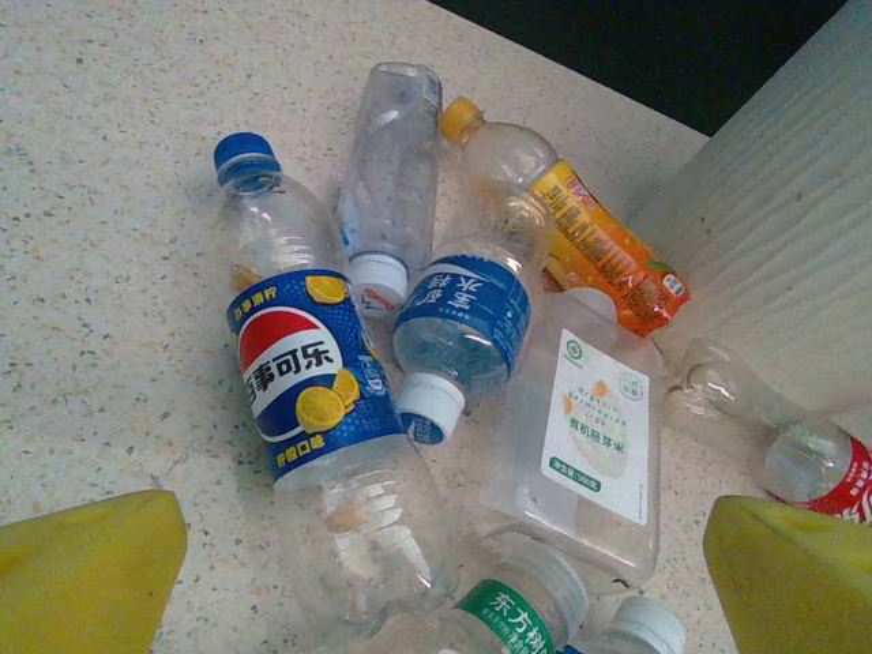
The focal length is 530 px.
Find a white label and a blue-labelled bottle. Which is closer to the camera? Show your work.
White label: at (594, 453), depth ≈ 25.1 cm
Blue-labelled bottle: at (364, 532), depth ≈ 19.1 cm
Comparison: 19.1 < 25.1
Answer: blue-labelled bottle
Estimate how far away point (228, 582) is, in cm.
20.5
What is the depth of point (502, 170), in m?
0.360
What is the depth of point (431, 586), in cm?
18.8
